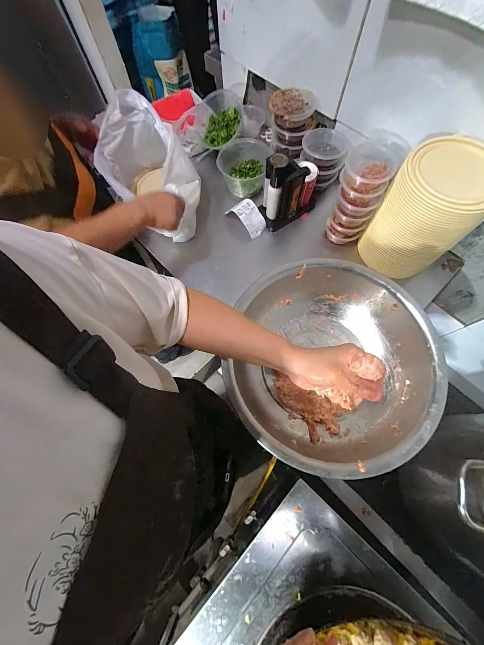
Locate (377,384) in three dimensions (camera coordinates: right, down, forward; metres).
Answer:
(0.153, 0.070, 0.299)

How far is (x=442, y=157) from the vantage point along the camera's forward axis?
466 millimetres

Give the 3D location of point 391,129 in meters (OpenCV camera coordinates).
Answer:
(0.317, -0.409, 0.561)

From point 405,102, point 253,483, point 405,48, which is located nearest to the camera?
point 405,48

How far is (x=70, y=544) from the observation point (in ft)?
0.625

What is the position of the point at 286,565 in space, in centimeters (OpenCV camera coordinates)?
(8.9, 48.2, 52.7)

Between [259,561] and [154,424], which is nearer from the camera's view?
[154,424]

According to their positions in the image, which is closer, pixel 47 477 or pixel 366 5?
pixel 47 477

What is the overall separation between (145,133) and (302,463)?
0.737m

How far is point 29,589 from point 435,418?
50.7 centimetres

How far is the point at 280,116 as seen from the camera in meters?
0.619

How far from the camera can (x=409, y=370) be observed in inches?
19.80

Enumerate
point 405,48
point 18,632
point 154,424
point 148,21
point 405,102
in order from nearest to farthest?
point 18,632
point 154,424
point 405,48
point 405,102
point 148,21

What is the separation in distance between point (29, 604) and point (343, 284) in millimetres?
563

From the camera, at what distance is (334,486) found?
2.641 ft

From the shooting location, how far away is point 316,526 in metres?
0.543

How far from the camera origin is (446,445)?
0.698 metres

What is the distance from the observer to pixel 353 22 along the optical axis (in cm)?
49.5

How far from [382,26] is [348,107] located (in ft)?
0.492

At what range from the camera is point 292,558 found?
529 mm

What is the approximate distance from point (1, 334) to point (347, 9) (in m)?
0.728

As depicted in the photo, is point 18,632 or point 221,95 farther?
point 221,95

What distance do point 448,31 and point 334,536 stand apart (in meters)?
0.892
